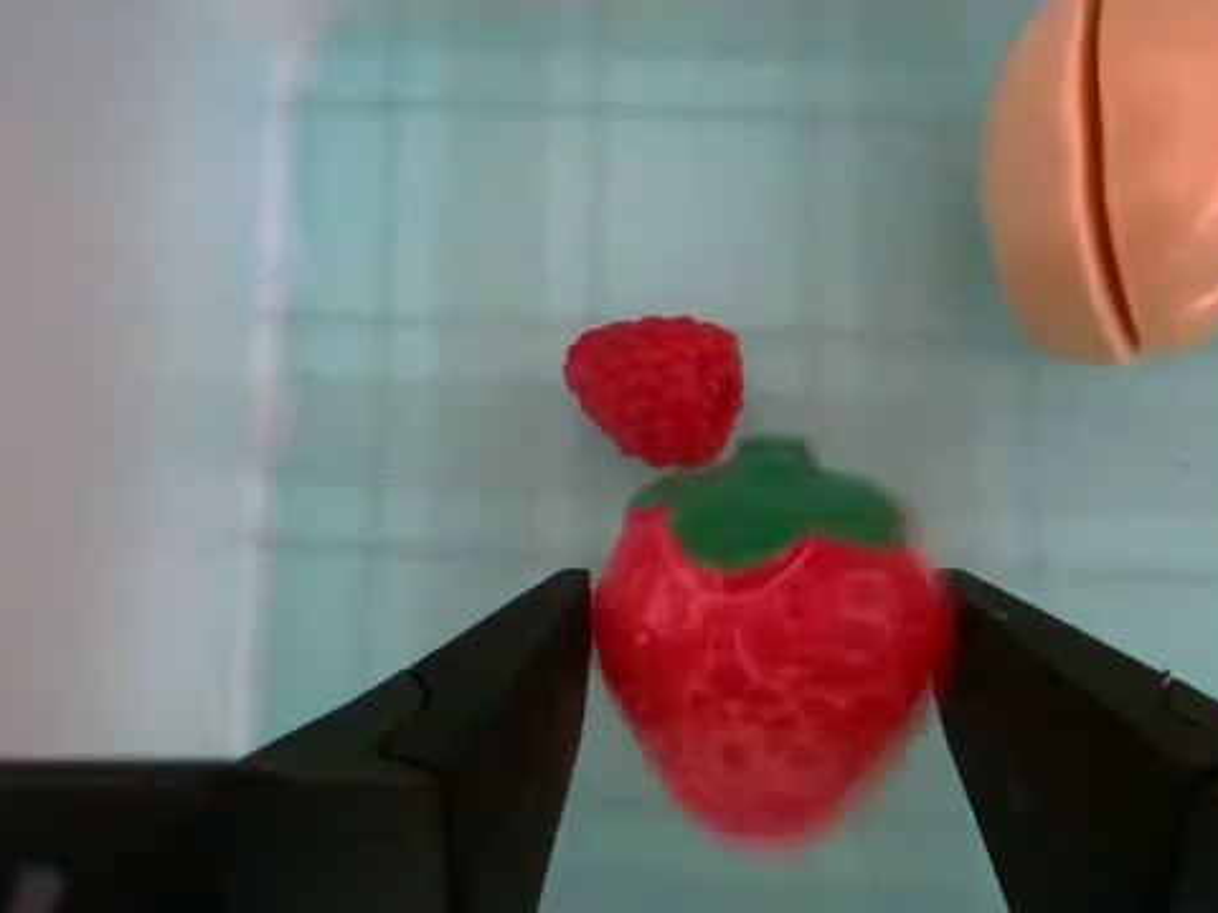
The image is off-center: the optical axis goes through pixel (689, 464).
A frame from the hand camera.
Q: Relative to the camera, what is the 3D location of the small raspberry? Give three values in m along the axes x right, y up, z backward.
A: (-0.005, 0.011, -0.116)
